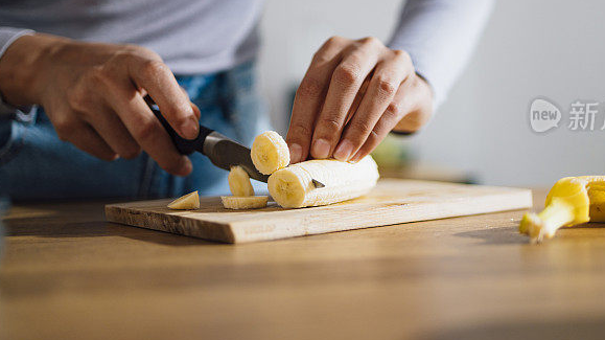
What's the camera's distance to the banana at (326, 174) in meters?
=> 0.782 m
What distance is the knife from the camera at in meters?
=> 0.835 m
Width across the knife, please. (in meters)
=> 0.022 m
